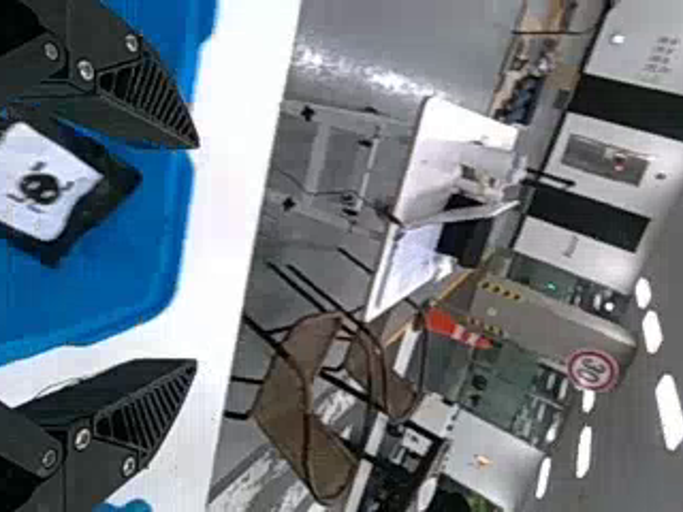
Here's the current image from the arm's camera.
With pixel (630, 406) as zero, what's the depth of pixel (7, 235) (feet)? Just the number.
-18.6

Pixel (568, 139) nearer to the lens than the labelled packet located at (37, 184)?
no

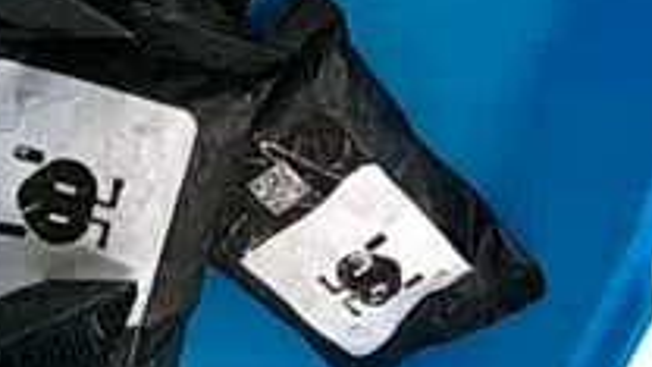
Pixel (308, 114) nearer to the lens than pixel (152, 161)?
no

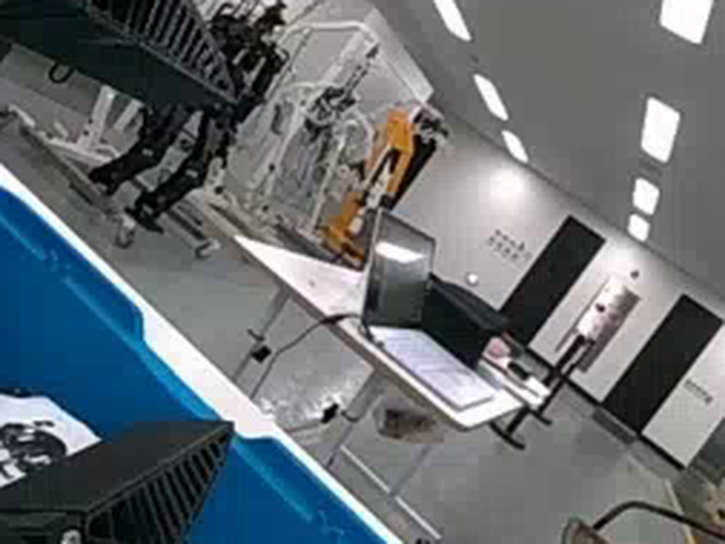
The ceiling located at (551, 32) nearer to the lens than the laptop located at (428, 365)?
no

